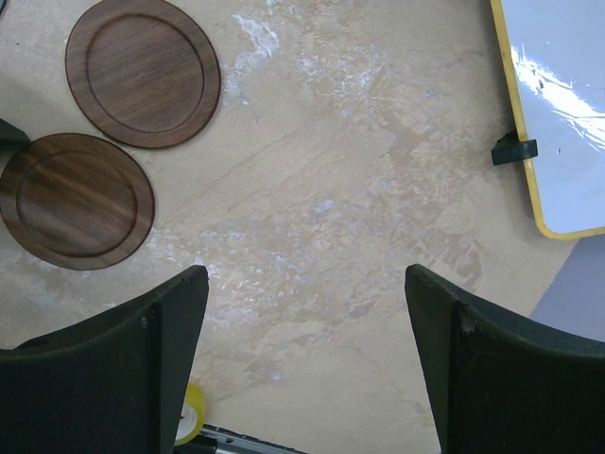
* **the point at <34, 224> camera depth:** 23.5 centimetres
* **the point at <344, 415> observed depth:** 34.3 centimetres
* **the point at <344, 415> ↔ the point at <444, 204> distance:** 21.2 centimetres
* **Euclidean the point at <411, 89>–the point at <34, 224>:** 27.7 centimetres
* **the point at <39, 434> distance to camera:** 6.1 centimetres
* **camera range to the point at <131, 265>:** 26.1 centimetres
* **the point at <39, 434> to the point at <178, 109> dist:** 21.3 centimetres
* **the point at <411, 89> observed depth:** 27.9 centimetres
